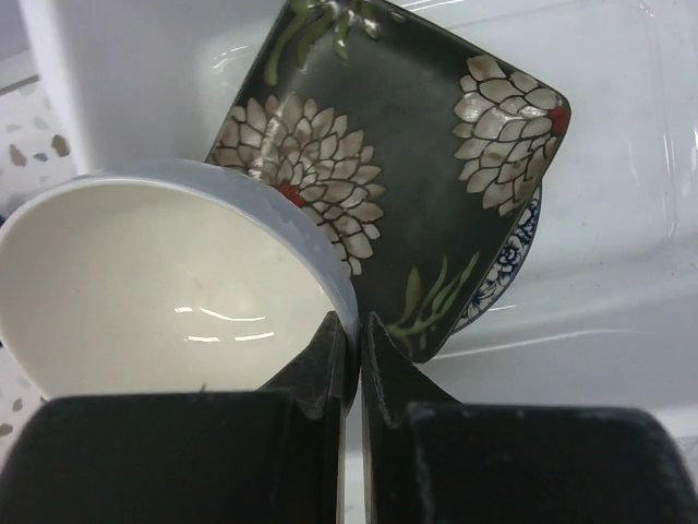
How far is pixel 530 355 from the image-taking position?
0.293 meters

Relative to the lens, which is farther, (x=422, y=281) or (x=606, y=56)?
(x=606, y=56)

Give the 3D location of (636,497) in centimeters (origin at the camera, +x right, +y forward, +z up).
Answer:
(1.9, 2.9, -1.6)

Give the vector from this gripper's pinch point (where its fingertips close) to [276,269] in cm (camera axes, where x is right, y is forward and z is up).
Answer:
(-3.1, 2.0, 1.8)

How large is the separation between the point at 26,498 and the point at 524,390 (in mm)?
260

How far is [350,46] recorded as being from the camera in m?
0.276

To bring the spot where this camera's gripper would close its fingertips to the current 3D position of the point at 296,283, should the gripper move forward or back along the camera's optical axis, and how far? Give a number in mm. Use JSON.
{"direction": "forward", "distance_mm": 20}

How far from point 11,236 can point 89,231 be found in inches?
0.95

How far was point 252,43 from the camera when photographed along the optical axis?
12.50 inches

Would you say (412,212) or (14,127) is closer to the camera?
(412,212)

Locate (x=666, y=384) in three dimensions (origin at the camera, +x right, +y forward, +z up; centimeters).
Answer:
(16.4, 22.4, -6.1)

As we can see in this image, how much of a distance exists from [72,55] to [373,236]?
0.616 feet

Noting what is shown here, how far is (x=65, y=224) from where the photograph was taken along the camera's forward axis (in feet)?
0.438

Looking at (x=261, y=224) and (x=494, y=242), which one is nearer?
(x=261, y=224)

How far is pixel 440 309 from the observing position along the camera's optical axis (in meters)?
0.274

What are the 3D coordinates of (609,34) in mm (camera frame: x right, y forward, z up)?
(184, 311, 172)

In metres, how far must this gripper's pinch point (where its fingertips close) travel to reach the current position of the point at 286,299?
0.037

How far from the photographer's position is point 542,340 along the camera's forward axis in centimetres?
31.2

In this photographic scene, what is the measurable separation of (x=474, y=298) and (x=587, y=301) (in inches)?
4.70

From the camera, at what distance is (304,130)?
287 millimetres

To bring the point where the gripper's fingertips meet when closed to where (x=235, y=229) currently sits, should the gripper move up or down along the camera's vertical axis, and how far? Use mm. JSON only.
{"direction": "up", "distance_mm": 33}

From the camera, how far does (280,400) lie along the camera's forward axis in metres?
0.037

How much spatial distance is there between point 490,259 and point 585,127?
0.146m

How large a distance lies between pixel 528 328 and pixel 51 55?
0.341 meters

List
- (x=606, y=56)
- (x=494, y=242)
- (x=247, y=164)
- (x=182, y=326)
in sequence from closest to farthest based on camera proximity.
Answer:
(x=182, y=326) < (x=494, y=242) < (x=247, y=164) < (x=606, y=56)

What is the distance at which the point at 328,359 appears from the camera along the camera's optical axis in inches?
3.86

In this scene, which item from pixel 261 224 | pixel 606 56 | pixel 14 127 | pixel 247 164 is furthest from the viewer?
pixel 14 127
